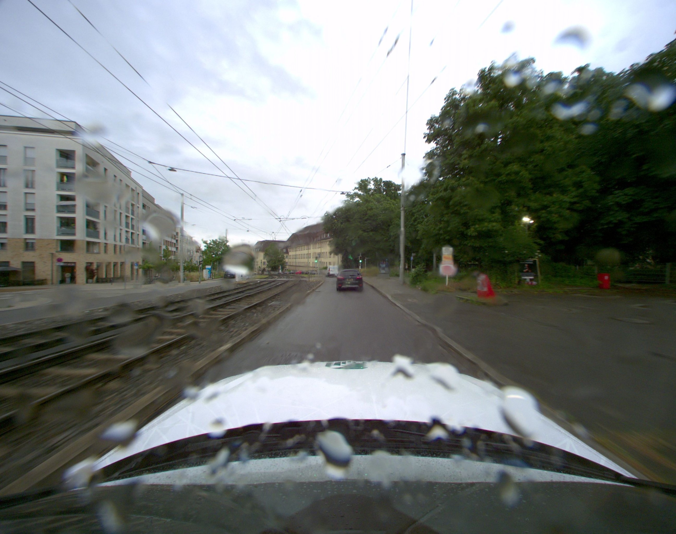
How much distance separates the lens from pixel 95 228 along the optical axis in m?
37.1

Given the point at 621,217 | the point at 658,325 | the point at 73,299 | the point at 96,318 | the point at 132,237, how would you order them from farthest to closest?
1. the point at 132,237
2. the point at 73,299
3. the point at 621,217
4. the point at 96,318
5. the point at 658,325

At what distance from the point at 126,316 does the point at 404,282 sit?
1689 cm

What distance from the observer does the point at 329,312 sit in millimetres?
8497

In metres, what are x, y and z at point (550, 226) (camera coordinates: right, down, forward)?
(13.13, -2.43, 15.96)

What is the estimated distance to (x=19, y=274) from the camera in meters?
32.3

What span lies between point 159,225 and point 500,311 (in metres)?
86.7

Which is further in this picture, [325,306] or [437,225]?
[437,225]

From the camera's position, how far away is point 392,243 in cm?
4938

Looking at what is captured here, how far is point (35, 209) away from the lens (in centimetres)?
3238

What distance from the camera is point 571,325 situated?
20.2 ft

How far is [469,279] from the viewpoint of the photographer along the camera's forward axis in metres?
13.8

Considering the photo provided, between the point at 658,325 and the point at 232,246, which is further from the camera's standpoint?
the point at 232,246

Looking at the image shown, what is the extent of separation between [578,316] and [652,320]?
4.91 ft

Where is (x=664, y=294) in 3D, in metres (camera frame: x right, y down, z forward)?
(13.91, 1.25, 10.92)

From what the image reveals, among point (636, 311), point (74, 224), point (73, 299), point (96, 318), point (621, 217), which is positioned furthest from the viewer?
point (74, 224)

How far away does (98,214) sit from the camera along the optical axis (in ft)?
123

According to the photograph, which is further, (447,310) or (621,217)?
(621,217)

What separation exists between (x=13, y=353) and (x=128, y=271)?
184 feet

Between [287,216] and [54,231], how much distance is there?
117ft

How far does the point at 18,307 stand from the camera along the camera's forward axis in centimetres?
1225

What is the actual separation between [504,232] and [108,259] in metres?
53.4

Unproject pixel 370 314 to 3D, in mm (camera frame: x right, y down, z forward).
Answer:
(916, 1564, 8272)
